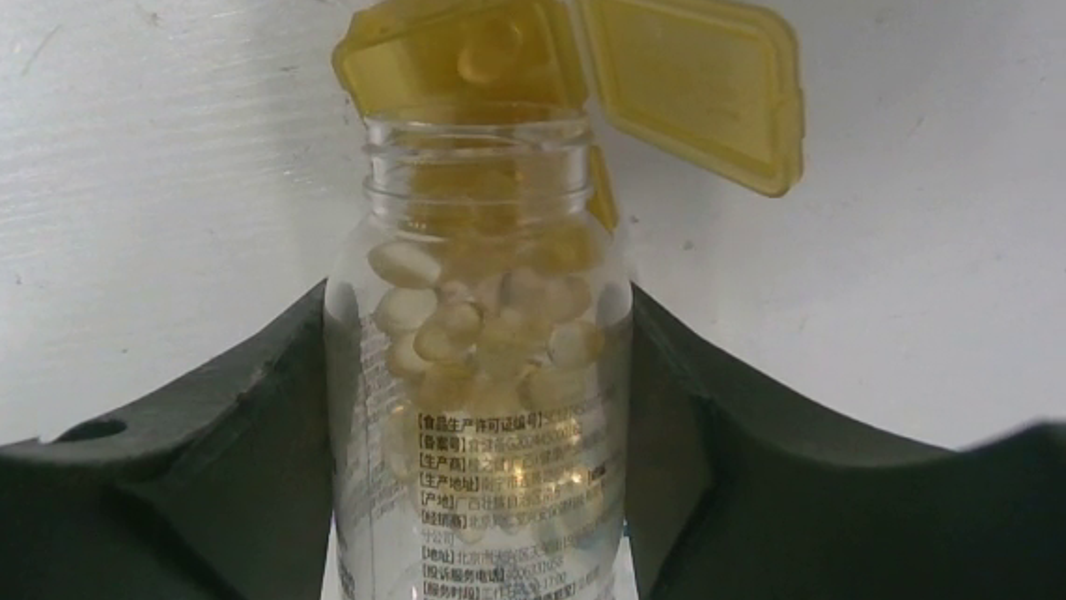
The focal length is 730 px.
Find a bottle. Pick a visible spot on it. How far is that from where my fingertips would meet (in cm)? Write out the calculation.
Where the fingertips would meet: at (481, 289), depth ≈ 14.9 cm
Bottle: at (478, 296), depth ≈ 10.6 cm
Forward = object depth - fingertip depth = 10.6 - 14.9 = -4.3 cm
Right of the fingertips ≈ 0.0 cm
Down from the fingertips ≈ -0.4 cm
Distance = √(forward² + right² + down²) = √((-4.3)² + 0.0² + (-0.4)²) = 4.3 cm
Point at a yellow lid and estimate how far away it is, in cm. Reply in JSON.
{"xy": [695, 71], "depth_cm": 10.3}
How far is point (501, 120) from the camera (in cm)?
11.1
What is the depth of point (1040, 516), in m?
0.037
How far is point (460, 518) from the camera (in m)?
0.105
